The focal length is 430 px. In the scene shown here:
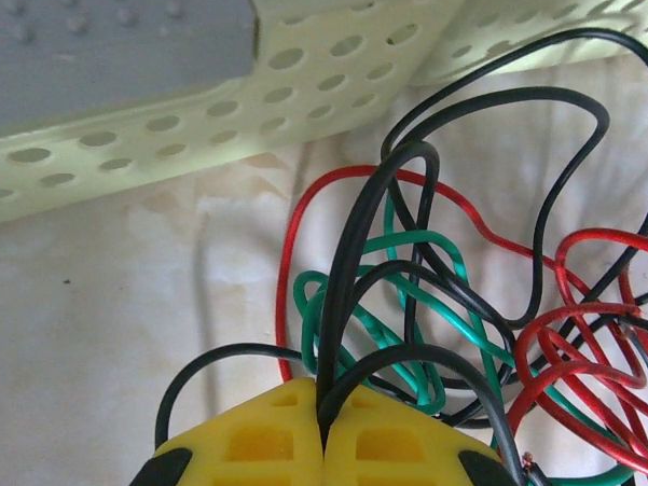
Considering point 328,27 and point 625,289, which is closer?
point 328,27

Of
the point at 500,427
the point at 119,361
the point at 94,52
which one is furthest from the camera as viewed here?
the point at 119,361

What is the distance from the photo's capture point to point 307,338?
0.114m

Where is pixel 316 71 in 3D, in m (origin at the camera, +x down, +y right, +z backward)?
(-0.041, -0.002, -0.102)

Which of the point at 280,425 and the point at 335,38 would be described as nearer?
the point at 280,425

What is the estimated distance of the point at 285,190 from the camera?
0.478 feet

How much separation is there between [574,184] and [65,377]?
0.634 ft

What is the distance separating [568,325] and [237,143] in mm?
130

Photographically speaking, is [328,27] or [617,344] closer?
[328,27]

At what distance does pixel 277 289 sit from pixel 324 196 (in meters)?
0.036

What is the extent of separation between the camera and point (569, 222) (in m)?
0.167

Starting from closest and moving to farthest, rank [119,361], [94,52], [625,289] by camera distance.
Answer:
[94,52]
[119,361]
[625,289]

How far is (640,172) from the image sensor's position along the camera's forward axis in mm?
180

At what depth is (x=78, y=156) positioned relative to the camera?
10.0 cm

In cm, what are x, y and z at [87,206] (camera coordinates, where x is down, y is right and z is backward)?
(-1.1, -7.4, -13.1)

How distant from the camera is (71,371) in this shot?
0.119 m

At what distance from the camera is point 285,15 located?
6.3 cm

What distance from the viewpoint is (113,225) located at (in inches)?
5.17

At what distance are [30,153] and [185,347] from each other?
6.7cm

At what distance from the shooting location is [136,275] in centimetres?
12.9

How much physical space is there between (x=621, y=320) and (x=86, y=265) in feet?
0.570

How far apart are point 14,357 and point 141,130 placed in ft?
0.249

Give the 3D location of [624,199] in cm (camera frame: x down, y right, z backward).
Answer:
(-1.8, 12.5, -17.5)
